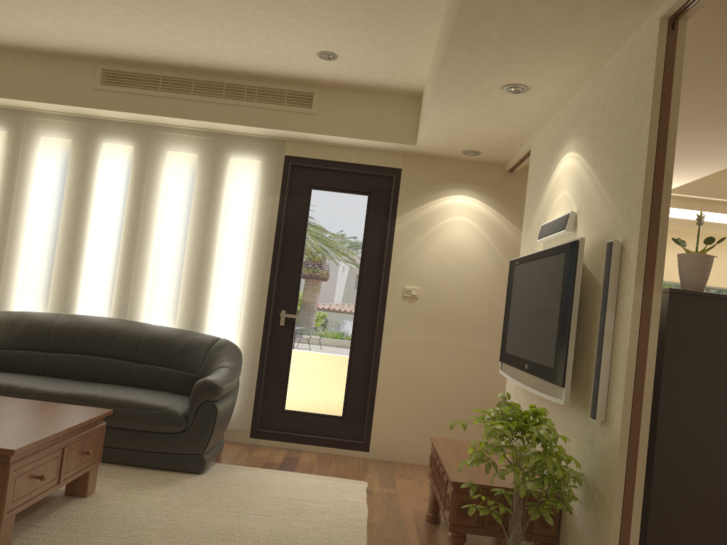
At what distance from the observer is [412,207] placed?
5377mm

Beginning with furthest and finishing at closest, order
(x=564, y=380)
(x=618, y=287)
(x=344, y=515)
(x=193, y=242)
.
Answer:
(x=193, y=242), (x=344, y=515), (x=564, y=380), (x=618, y=287)

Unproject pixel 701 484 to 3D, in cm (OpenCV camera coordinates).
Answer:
(143, 90, 266)

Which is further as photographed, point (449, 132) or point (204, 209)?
point (204, 209)

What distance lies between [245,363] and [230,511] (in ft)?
5.91

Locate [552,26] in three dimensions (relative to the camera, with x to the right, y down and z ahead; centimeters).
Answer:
(84, -110, 281)

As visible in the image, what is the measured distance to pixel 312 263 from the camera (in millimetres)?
5411

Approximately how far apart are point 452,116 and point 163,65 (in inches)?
96.5

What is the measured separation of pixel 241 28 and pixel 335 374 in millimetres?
2813

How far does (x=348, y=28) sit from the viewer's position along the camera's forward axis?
157 inches

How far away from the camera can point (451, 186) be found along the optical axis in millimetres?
5385

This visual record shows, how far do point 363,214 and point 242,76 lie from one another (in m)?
1.51

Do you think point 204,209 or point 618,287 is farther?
point 204,209

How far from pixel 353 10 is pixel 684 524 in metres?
3.17

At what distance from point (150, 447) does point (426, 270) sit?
2559mm

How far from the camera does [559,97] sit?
3663 millimetres

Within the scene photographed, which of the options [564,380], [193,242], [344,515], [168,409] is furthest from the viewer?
[193,242]

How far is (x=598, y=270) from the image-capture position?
9.42 feet

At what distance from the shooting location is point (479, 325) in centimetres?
532

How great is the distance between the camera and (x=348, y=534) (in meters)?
3.48

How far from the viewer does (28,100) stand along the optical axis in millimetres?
5137

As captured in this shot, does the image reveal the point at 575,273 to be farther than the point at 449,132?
No

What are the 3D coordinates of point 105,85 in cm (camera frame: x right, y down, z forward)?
(-210, -152, 513)
